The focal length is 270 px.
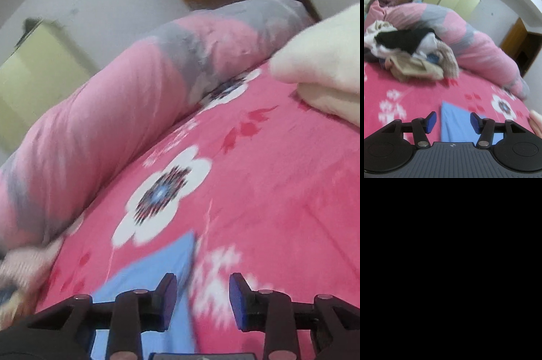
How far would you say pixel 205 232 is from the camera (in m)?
0.344

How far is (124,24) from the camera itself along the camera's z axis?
222.5 cm

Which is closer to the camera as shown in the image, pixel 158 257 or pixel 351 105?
pixel 351 105

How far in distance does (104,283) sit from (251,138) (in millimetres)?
348

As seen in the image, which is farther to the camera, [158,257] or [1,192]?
[1,192]

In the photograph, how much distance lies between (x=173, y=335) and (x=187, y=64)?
71.4 centimetres

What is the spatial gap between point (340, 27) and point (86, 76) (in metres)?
2.146

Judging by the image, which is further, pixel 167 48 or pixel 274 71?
pixel 167 48

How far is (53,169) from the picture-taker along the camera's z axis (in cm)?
72.3

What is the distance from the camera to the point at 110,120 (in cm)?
71.6

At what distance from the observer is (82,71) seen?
6.678 feet

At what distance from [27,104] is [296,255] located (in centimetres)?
242.9

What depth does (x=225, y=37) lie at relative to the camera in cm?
76.6

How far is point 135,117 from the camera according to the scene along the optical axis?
0.735 m

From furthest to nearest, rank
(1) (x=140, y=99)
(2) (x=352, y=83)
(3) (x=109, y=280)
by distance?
(1) (x=140, y=99) → (3) (x=109, y=280) → (2) (x=352, y=83)

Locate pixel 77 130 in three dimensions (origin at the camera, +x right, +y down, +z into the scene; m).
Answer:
(-0.281, -0.141, 0.705)

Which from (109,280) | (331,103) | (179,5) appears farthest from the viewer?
(179,5)

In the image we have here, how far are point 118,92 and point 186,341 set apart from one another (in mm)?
652

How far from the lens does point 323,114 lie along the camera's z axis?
1.215ft

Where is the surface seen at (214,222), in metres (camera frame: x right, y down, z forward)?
(0.044, 0.055, 0.348)

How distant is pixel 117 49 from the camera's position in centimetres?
232.3

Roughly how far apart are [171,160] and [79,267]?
32.6cm

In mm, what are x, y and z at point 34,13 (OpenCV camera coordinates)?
(-1482, -1713, 2067)
